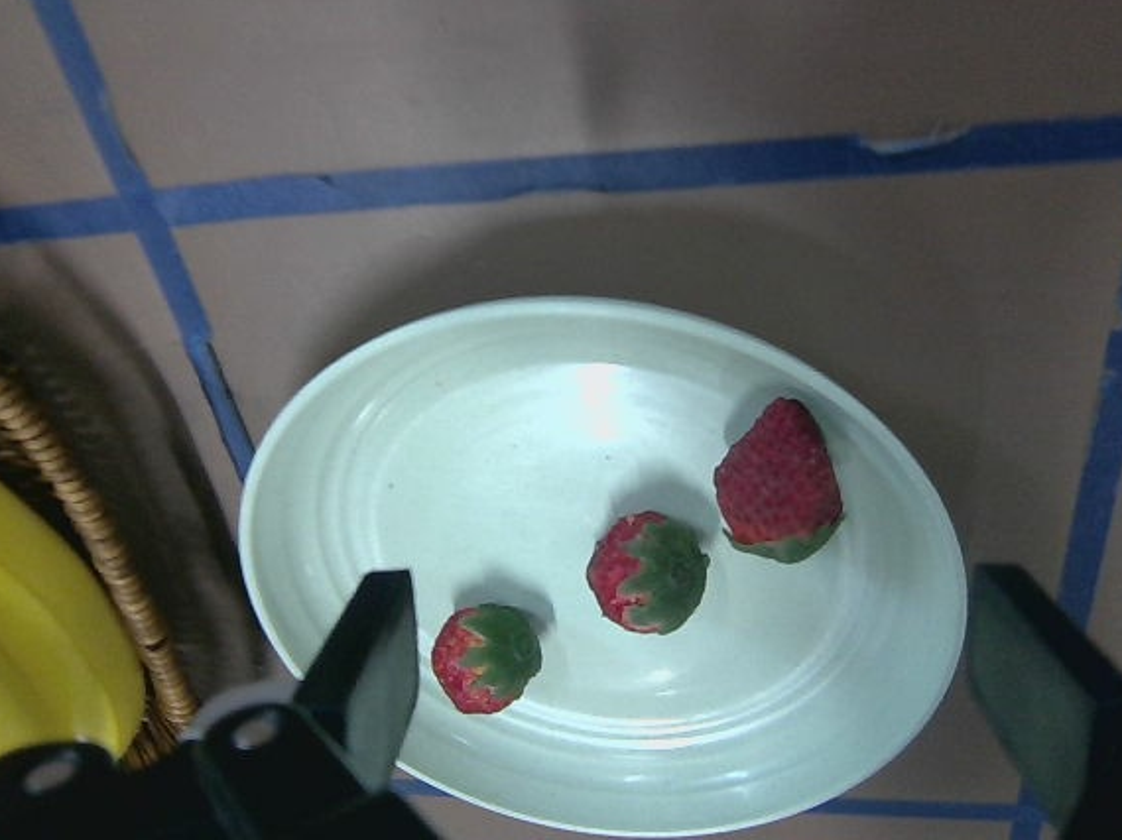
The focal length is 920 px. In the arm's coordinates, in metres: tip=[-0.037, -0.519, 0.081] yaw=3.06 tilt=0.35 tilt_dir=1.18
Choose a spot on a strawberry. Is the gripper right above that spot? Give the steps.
Strawberry: pixel (776, 486)
Spot straight below the gripper: (709, 374)
Offset right in the picture ~ 0.016 m
Offset up in the picture ~ -0.017 m
Picture right, in the arm's axes = (cos(yaw), sin(yaw)) = (cos(3.06), sin(3.06)) = (-0.997, 0.082)
Picture up, in the arm's axes = (-sin(yaw), cos(yaw)) = (-0.082, -0.997)
Move = offset right * picture right + offset up * picture up = 0.016 * (-0.997, 0.082) + (-0.017) * (-0.082, -0.997) = (-0.015, 0.018) m
Target = tip + move = (-0.037, -0.519) + (-0.015, 0.018) = (-0.052, -0.501) m
Distance to move = sqrt((-0.015)**2 + 0.018**2) = 0.023 m
Lined up (within 0.02 m)? 0.023 >= 0.02, so no
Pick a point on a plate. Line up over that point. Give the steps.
Plate: pixel (475, 445)
Spot straight below the gripper: (709, 374)
Offset right in the picture ~ -0.063 m
Offset up in the picture ~ -0.030 m
Picture right, in the arm's axes = (cos(yaw), sin(yaw)) = (cos(3.06), sin(3.06)) = (-0.997, 0.082)
Picture up, in the arm's axes = (-sin(yaw), cos(yaw)) = (-0.082, -0.997)
Move = offset right * picture right + offset up * picture up = -0.063 * (-0.997, 0.082) + (-0.030) * (-0.082, -0.997) = (0.065, 0.025) m
Target = tip + move = (-0.037, -0.519) + (0.065, 0.025) = (0.028, -0.494) m
Distance to move = sqrt(0.065**2 + 0.025**2) = 0.070 m
Lined up before the move (within 0.02 m)? 0.070 >= 0.02, so no
